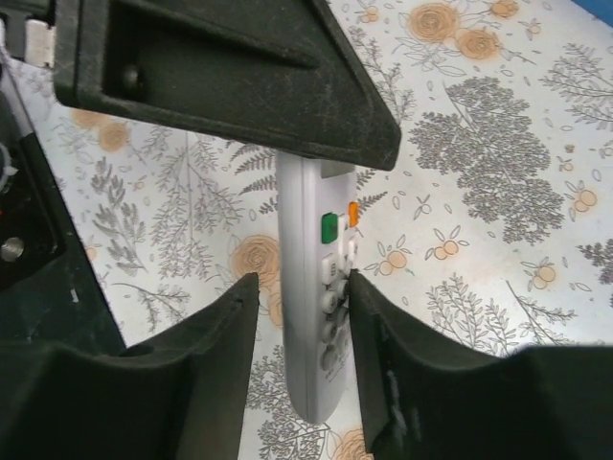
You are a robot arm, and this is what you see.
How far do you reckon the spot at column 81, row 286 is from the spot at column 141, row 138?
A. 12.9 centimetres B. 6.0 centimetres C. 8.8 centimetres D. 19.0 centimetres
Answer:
A
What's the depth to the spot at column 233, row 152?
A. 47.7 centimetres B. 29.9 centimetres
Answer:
B
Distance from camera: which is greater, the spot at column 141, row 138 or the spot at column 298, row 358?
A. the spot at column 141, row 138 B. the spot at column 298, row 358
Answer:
A
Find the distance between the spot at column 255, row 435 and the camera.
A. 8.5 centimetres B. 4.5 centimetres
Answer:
A
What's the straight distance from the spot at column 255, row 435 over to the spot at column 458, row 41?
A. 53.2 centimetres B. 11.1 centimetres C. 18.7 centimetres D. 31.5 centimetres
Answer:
D
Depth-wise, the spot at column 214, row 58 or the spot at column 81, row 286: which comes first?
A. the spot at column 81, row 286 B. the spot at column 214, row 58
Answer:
B
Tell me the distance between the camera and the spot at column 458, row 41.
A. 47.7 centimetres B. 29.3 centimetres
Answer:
B
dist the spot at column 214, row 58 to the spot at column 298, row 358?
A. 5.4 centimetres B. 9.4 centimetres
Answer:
B
